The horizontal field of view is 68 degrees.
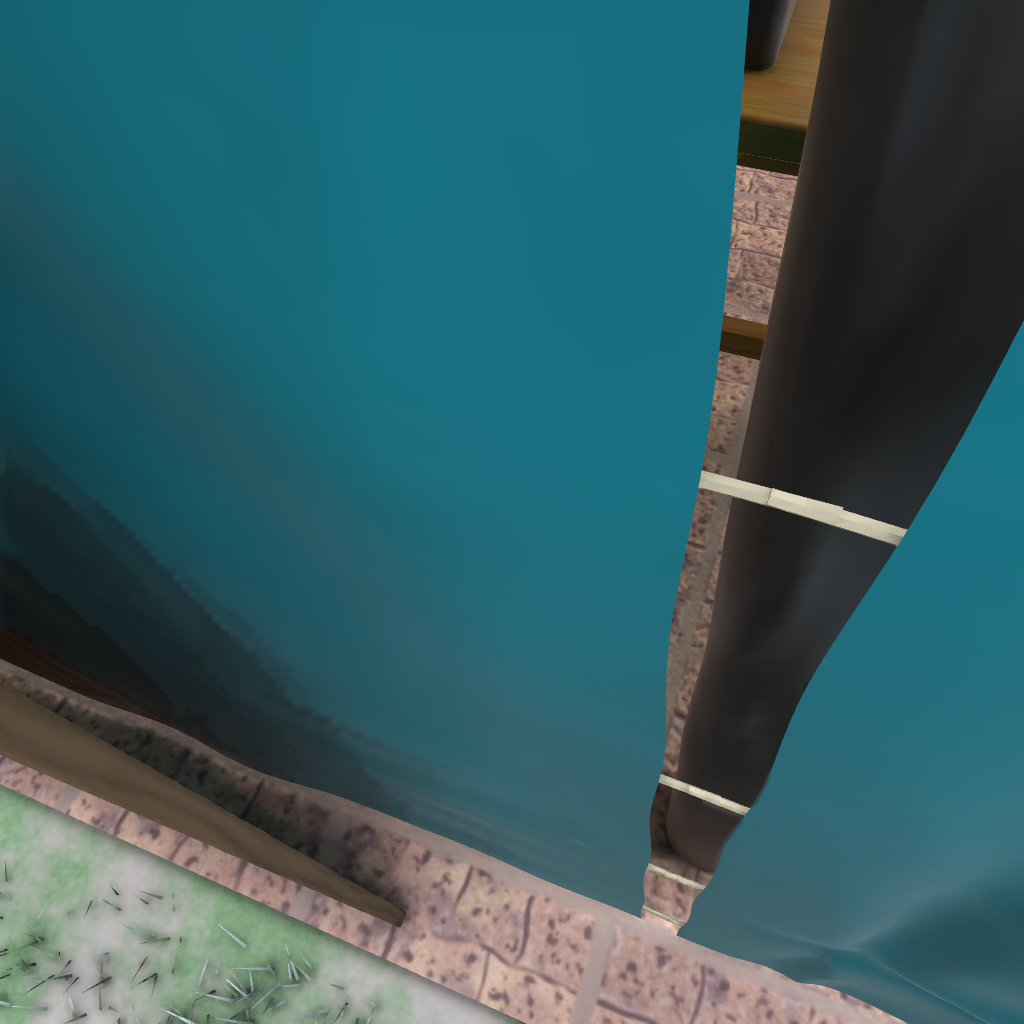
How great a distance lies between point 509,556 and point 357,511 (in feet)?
0.198

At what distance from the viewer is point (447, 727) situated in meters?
0.525

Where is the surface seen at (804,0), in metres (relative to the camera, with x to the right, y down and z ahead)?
(0.302, -0.529, 0.778)

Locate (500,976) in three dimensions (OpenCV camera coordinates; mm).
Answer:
(-15, 607, 983)

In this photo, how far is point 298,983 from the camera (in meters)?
1.006

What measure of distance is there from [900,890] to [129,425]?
1.622 feet

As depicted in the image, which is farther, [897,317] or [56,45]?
[897,317]

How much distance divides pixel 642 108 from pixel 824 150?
149mm

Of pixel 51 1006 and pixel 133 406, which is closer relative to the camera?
pixel 133 406

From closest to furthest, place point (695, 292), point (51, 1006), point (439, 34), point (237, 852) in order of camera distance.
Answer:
point (439, 34) < point (695, 292) < point (237, 852) < point (51, 1006)

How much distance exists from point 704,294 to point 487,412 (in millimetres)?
76

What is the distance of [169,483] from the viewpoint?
1.102ft

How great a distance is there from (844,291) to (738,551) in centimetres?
21.2

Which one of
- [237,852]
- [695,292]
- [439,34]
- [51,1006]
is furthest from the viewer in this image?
[51,1006]

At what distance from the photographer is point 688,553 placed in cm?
130.9

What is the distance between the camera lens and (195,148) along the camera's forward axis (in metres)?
0.164

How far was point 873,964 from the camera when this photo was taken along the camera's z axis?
722 mm

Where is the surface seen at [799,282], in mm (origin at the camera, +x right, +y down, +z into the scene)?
(106, -85, 278)

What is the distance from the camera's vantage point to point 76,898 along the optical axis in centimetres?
107.0

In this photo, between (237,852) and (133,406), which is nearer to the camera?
(133,406)

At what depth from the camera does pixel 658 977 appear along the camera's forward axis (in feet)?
3.205

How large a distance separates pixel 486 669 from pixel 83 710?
3.518 feet

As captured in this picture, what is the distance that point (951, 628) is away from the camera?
0.207 metres
